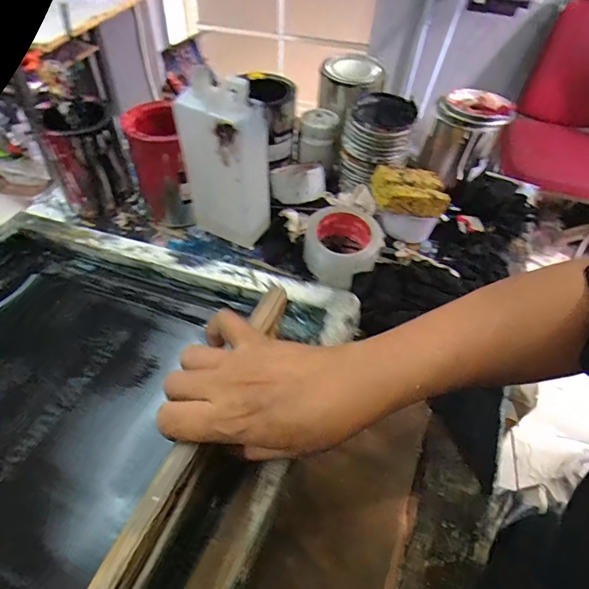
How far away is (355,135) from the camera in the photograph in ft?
2.048

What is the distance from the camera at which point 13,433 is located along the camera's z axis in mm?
395

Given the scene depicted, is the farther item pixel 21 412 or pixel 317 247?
pixel 317 247

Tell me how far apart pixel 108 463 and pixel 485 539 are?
357 mm

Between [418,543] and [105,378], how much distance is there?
34.6cm

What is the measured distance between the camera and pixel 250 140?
50.5 cm

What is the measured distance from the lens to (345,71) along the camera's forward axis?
693mm

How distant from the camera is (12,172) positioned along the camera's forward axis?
5.865 ft

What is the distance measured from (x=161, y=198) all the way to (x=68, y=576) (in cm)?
46.0

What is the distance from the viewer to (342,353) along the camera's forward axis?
0.297 meters

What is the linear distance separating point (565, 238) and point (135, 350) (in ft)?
6.671

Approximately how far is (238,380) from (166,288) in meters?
0.269

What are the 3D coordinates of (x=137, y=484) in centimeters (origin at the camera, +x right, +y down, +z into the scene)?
(-13.3, 16.1, 35.5)

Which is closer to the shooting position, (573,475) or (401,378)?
(401,378)

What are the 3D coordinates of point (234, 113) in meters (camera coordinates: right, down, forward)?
(-0.068, -0.206, 0.477)

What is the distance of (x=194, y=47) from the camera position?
643 mm

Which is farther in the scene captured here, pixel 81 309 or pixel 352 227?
pixel 352 227

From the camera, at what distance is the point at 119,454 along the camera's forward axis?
377 mm

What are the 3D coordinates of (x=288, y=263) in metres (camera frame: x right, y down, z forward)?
(-0.008, -0.045, 0.597)

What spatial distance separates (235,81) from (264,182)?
0.141 metres

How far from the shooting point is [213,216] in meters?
0.600

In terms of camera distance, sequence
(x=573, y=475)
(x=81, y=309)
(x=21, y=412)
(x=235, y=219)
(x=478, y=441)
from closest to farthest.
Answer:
(x=21, y=412) < (x=478, y=441) < (x=81, y=309) < (x=235, y=219) < (x=573, y=475)

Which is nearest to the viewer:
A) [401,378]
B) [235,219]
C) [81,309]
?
[401,378]
